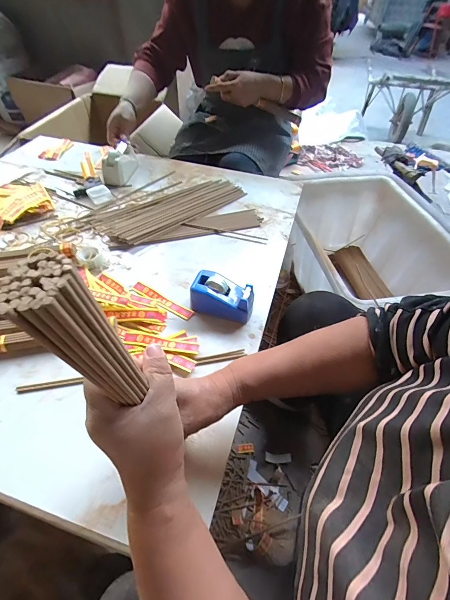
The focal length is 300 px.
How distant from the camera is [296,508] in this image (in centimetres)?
69.4

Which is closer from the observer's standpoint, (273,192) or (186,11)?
(273,192)

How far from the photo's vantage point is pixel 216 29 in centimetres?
86.0

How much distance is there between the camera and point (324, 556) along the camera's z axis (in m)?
0.20

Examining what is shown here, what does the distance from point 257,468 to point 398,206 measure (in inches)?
36.31

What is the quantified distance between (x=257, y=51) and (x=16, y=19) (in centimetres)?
166.0

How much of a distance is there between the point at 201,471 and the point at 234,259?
38.0 cm

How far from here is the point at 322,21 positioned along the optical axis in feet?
2.70

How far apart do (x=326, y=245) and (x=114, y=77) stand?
1.06 meters

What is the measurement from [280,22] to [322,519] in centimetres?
104.2

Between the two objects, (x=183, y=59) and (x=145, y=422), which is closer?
(x=145, y=422)

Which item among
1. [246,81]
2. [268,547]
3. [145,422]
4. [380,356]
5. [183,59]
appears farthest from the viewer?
[183,59]

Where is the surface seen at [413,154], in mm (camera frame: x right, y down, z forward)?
(836, -642, 1347)

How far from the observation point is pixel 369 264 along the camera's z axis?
1097mm

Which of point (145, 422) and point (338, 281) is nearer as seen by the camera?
point (145, 422)

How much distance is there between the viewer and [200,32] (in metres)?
0.88

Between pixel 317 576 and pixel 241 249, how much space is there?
1.664 feet

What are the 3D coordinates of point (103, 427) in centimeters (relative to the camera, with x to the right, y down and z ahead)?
(-8.0, 8.4, 20.0)

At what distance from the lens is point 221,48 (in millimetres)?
894

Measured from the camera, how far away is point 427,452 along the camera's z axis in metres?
0.20

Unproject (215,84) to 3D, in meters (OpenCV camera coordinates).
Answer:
(-0.026, -0.574, 0.812)

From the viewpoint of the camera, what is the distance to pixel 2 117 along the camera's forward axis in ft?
6.40

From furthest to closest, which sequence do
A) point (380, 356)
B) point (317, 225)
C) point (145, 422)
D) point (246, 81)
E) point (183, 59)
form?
point (317, 225)
point (183, 59)
point (246, 81)
point (380, 356)
point (145, 422)
